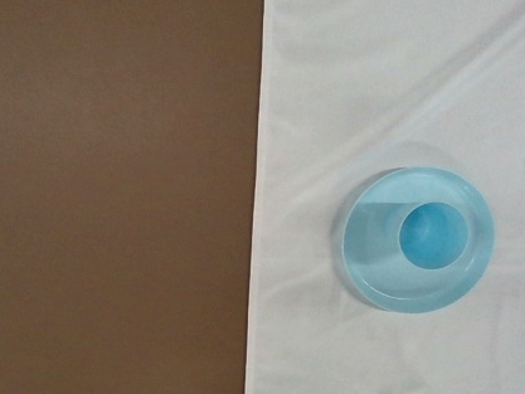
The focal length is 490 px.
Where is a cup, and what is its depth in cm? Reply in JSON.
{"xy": [433, 236], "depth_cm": 58.5}
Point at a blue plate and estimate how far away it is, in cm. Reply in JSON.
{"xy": [372, 263], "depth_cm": 61.7}
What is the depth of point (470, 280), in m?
0.611
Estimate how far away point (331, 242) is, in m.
0.620
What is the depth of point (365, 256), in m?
0.616
